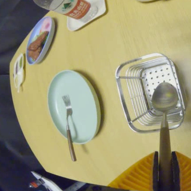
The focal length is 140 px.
Question: The plate near (81, 90) farther than point (121, 127) by? Answer in cm. No need to be exact. Reply in plain English.
Answer: With point (121, 127) set to zero depth, the plate near (81, 90) sits at 6 cm.

Question: Along the viewing direction, how far away is the fork near (70, 142)? Answer in cm. No need to be exact. Reply in plain English.
Answer: From the look of it, the fork near (70, 142) is 37 cm from the camera.

Question: Tell me the distance between the camera and point (141, 118). Answer in cm. No need to be exact. Reply in plain English.
Answer: From where the picture was taken, point (141, 118) is about 27 cm away.

